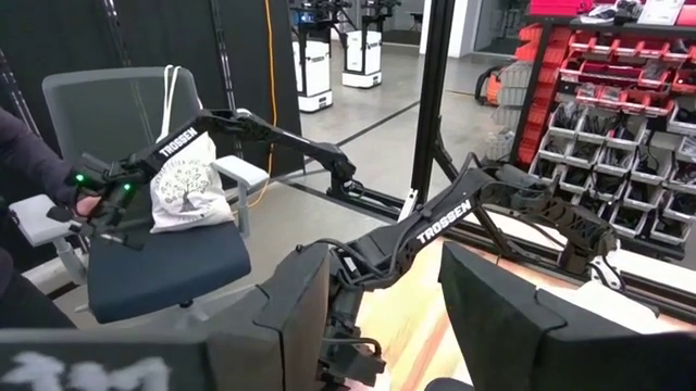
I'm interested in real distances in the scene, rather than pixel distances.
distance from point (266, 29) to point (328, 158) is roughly 1.75 meters
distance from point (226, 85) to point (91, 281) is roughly 1.53 meters
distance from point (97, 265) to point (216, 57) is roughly 1.48 meters
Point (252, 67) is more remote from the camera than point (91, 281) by 1.23 meters.
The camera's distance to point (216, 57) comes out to 2.17 meters.
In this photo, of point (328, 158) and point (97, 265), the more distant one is point (97, 265).
